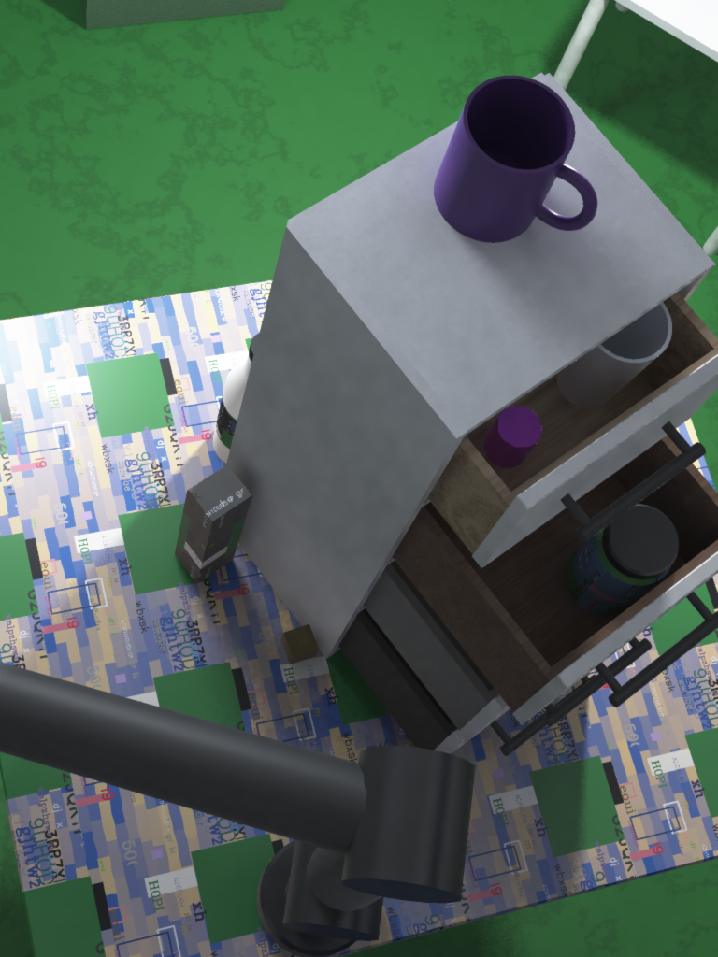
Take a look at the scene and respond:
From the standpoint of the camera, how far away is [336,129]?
2.791 m

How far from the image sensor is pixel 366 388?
3.729 feet

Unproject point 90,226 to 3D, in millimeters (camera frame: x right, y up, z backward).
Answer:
(-453, 424, -2635)

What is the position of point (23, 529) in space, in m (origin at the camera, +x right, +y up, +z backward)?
(-0.340, -0.052, -1.586)

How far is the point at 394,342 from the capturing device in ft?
3.540

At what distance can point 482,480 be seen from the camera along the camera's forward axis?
110.1cm

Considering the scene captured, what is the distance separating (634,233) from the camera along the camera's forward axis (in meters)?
1.147

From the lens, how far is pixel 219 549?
1.535 m

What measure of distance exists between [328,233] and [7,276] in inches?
62.34

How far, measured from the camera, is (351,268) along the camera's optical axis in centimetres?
109.5

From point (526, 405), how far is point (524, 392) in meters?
0.153

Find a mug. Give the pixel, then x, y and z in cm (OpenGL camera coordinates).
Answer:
(513, 139), at (11.2, 24.4, -112.7)

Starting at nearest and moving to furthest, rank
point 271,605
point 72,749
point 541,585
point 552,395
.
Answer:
1. point 72,749
2. point 552,395
3. point 541,585
4. point 271,605

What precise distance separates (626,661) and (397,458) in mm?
370

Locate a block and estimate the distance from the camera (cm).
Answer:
(299,644), 156.3 cm

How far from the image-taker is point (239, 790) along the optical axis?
43.15 inches

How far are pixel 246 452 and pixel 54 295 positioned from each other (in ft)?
4.053

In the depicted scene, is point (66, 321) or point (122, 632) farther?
point (66, 321)

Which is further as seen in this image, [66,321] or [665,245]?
[66,321]
